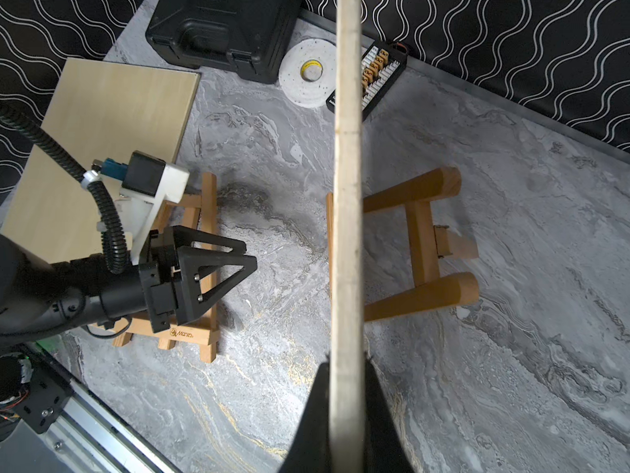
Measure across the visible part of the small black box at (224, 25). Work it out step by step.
Actual size ≈ 23.2 cm
Edge pixels: (154, 12), (289, 38)
Size in pixels = √((289 - 154)² + (38 - 12)²) = 137 px
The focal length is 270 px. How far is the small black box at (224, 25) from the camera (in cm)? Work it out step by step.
Depth = focal length × actual size / size in pixels = 270 × 23.2 / 137 = 45.7 cm
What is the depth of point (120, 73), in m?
0.52
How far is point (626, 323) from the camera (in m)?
0.38
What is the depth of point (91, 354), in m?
0.44
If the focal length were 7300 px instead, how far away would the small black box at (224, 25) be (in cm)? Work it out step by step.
Depth = focal length × actual size / size in pixels = 7300 × 23.2 / 137 = 1236.2 cm
